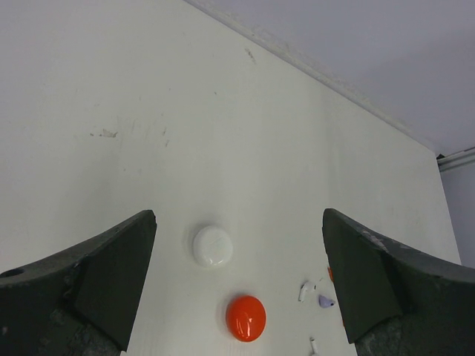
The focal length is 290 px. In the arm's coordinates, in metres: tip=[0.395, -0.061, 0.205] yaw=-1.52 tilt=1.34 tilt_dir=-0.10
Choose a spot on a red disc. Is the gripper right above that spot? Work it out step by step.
Red disc: pixel (246, 311)
Where the gripper would land: (137, 260)
Offset right in the image ≈ 0.125 m
Offset up in the image ≈ -0.049 m
Image right, in the arm's axes = (cos(yaw), sin(yaw)) = (cos(-1.52), sin(-1.52)) = (0.051, -0.999)
Image up, in the arm's axes = (-sin(yaw), cos(yaw)) = (0.999, 0.051)
Move = offset right × image right + offset up × image up = 0.125 × (0.051, -0.999) + (-0.049) × (0.999, 0.051) = (-0.043, -0.127) m
Goal = tip + move = (0.395, -0.061) + (-0.043, -0.127) = (0.352, -0.188) m
Length of the move = √((-0.043)² + (-0.127)²) = 0.134 m
Lined up (within 0.02 m)? 0.134 ≥ 0.02, so no
